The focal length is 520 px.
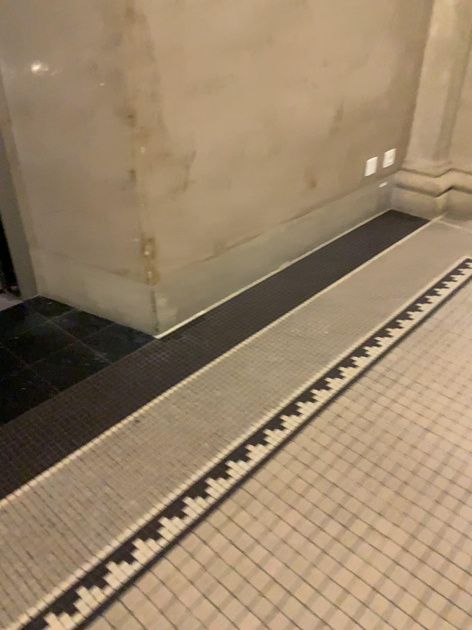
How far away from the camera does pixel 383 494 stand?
1348 millimetres

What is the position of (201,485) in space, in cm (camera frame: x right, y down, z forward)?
(-9, 47, 138)

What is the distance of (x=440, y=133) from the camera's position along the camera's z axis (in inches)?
112

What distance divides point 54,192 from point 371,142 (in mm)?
1604

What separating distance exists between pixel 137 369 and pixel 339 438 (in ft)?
2.31

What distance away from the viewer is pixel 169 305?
1.96 meters

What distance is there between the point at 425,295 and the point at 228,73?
117 centimetres

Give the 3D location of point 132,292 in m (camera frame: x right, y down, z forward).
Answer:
(-0.37, -0.06, 1.89)

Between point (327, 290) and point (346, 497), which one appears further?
point (327, 290)

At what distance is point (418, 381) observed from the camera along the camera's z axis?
1726 mm

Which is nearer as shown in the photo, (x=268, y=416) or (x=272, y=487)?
(x=272, y=487)

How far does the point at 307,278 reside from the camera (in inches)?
90.7

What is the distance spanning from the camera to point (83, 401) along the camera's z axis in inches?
64.4

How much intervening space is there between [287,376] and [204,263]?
1.86ft

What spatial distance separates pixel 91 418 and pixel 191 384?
13.2 inches

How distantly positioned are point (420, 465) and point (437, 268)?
3.94 ft

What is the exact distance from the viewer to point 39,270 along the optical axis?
6.86ft

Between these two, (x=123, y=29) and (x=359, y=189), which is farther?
(x=359, y=189)

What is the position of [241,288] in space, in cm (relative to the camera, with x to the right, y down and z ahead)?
(3, -9, 224)

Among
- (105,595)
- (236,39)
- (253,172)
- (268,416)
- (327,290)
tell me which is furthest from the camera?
(327,290)

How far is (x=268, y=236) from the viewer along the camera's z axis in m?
2.27

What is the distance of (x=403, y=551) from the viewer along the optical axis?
4.00 ft

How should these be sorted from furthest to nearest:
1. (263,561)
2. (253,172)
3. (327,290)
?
(327,290) → (253,172) → (263,561)
